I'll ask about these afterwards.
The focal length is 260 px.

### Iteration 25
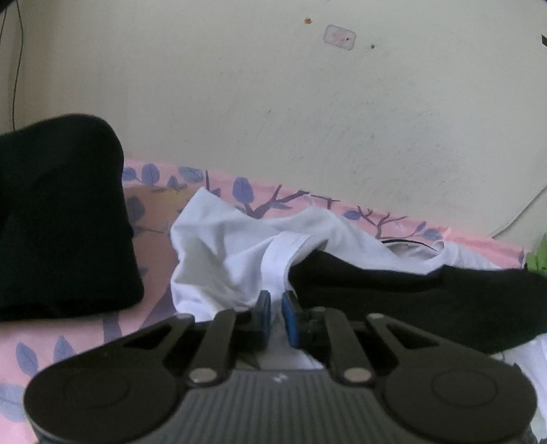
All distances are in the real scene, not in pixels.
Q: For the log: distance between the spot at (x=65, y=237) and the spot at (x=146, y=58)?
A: Roughly 263 mm.
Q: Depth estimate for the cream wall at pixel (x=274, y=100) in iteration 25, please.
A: The cream wall at pixel (x=274, y=100) in iteration 25 sits about 301 mm away.
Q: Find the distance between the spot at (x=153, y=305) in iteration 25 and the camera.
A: Its depth is about 170 mm.

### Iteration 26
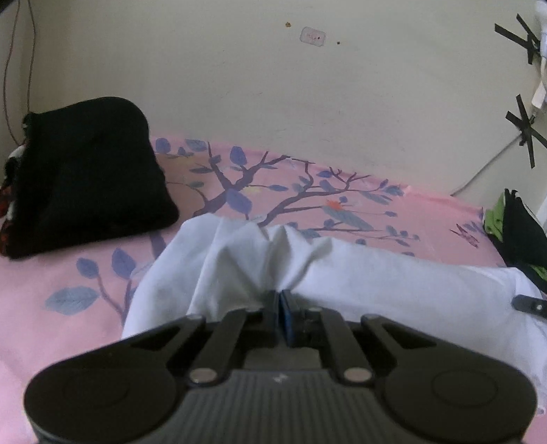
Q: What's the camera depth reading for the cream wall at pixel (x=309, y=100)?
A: Roughly 397 mm.
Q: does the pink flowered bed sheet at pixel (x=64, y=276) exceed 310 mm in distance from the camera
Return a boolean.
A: False

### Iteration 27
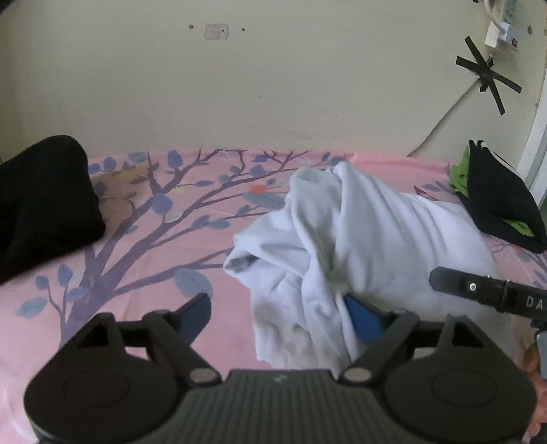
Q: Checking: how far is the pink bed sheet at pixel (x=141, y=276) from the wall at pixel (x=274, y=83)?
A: The distance is about 348 mm.
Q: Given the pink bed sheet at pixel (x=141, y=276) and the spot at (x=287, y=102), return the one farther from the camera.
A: The spot at (x=287, y=102), by depth.
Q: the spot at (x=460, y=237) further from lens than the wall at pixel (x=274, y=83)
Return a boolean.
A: False
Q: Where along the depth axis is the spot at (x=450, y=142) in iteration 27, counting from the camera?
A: That's 461 mm.
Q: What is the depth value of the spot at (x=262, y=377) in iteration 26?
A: Estimated at 60 mm.
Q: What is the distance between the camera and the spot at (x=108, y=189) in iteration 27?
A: Its depth is about 358 mm.
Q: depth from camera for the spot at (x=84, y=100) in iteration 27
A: It's 360 mm away.
